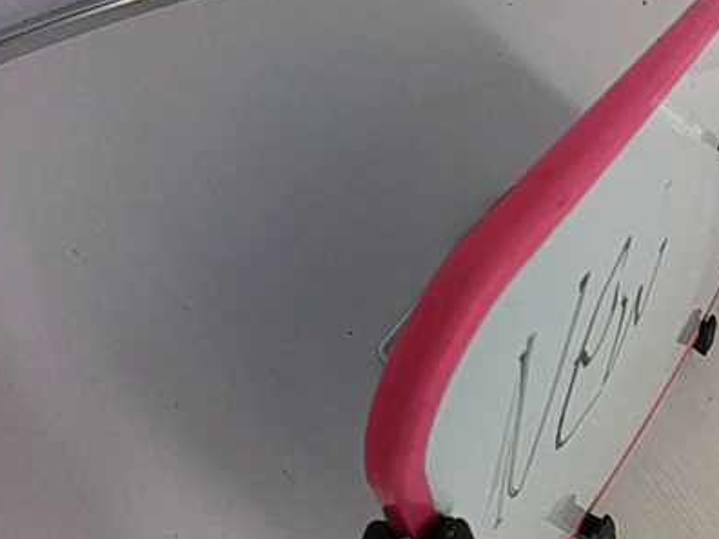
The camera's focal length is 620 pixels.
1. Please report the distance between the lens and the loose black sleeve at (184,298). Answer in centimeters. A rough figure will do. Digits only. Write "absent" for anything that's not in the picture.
absent
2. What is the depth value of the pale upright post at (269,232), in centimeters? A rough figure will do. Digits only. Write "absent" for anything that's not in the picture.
absent
3. tabletop visible?
yep
